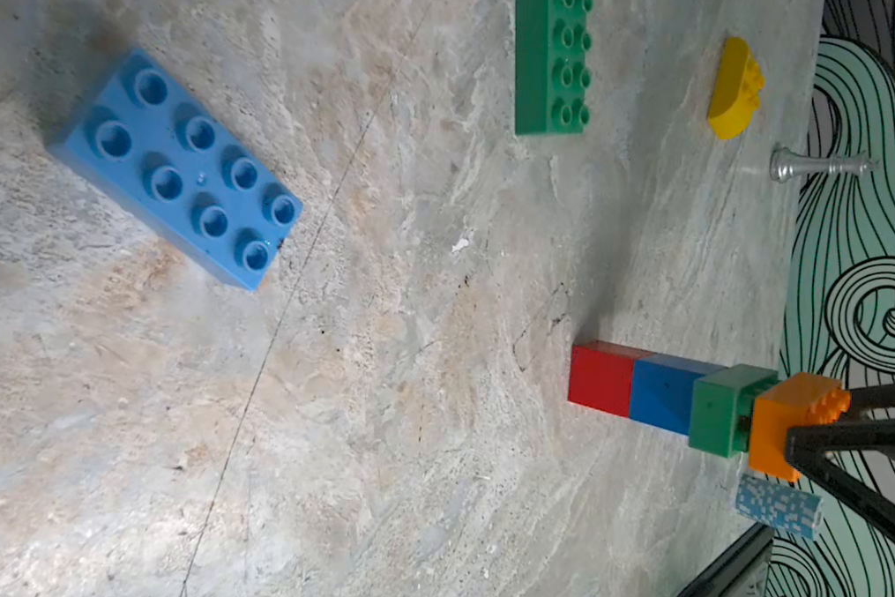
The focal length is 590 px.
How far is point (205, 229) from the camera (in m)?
0.166
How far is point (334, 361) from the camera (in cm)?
23.3
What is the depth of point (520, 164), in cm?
30.1
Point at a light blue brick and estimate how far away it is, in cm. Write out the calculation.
Location: (143, 142)
Edges: (148, 224), (221, 127)
Size in pixels = √((221 - 148)² + (224 - 127)²) = 121 px
True size ≈ 3.2 cm
Depth = focal length × true size / size in pixels = 590 × 3.2 / 121 = 15.6 cm
